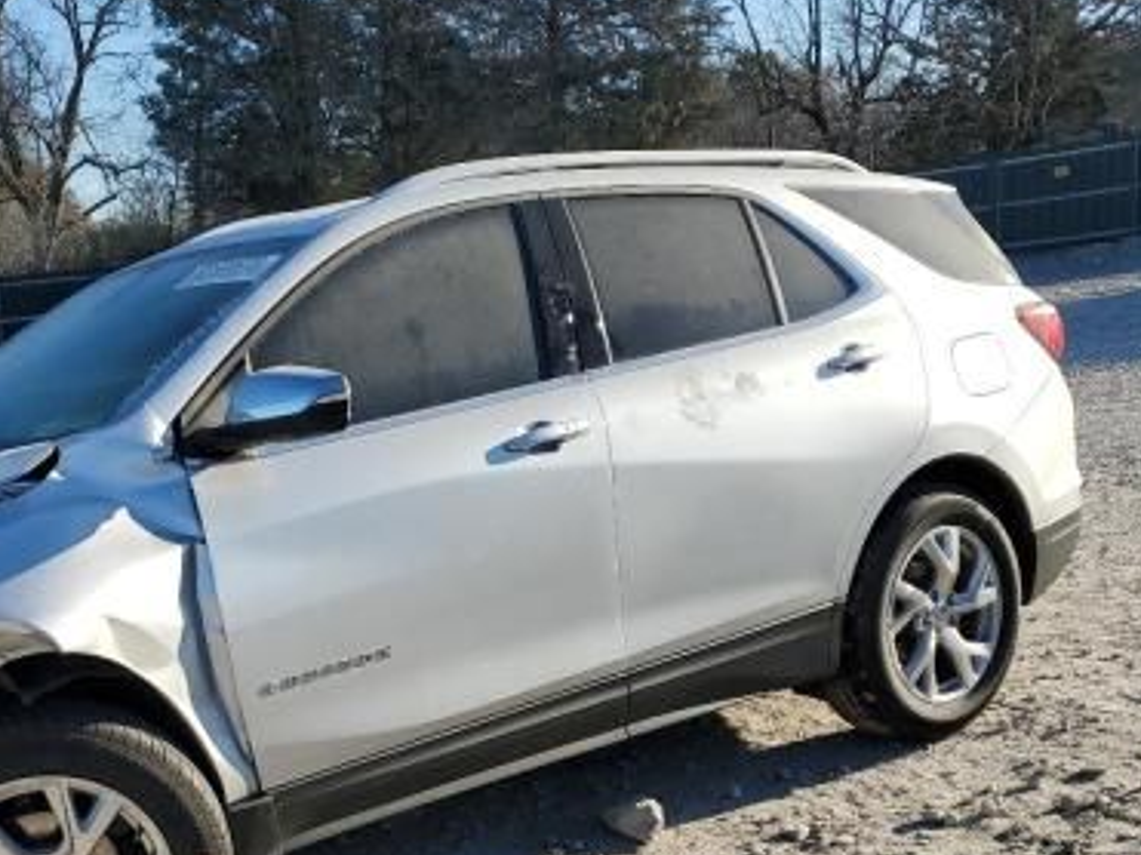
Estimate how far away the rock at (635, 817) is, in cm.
466.6
